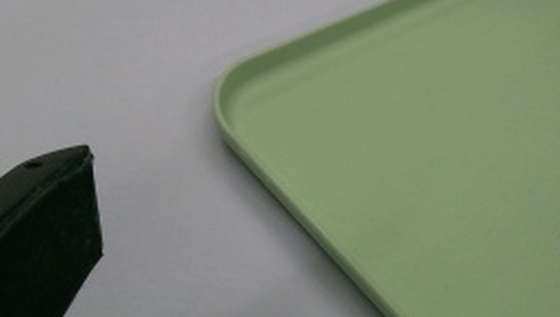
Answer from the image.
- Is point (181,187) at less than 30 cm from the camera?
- Yes.
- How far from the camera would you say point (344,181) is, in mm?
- ~196 mm.
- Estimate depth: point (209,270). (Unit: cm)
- ~16.8 cm.
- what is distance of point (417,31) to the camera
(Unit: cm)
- ~26.8 cm.
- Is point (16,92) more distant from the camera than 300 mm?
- No.
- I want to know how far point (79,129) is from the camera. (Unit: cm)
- ~20.1 cm.
